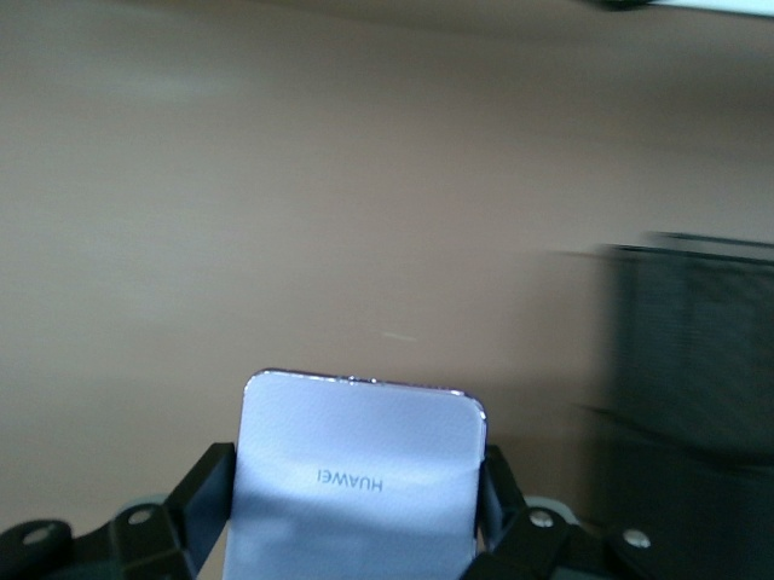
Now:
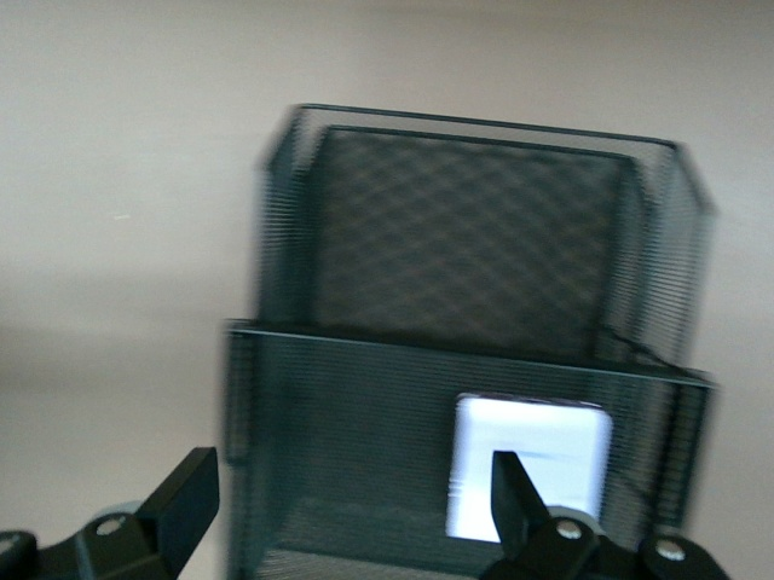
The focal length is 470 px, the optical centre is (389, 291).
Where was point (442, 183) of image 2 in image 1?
[709, 298]
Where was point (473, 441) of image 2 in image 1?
out of view
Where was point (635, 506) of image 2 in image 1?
out of view
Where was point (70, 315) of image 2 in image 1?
hidden
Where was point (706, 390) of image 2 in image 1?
out of view
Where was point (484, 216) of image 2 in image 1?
[746, 328]
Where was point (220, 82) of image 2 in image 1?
[501, 202]
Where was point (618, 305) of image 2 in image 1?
out of view
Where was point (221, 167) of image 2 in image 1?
[502, 283]
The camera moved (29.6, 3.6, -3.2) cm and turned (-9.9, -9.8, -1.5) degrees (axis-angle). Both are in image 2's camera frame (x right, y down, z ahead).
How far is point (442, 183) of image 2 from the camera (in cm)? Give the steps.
Same point in image 1: (709, 298)
Lens distortion: small
With the camera's turn undone = (709, 298) rotated by (9.9, 9.8, 1.5) degrees = (850, 222)
Shift in x = 850 - 442 = 408 px
Pixels from centre = 850 - 389 = 461 px
Depth = (focal length × move right - pixels from centre × move ahead) / shift = (470 × 29.6 - 461 × (-3.2)) / 408 = (13912 - (-1475.2)) / 408 = 15387.2 / 408 = 37.7 cm
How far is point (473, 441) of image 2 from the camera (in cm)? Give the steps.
Same point in image 1: out of view, so can't triangulate
Estimated depth ≈ 25.4 cm
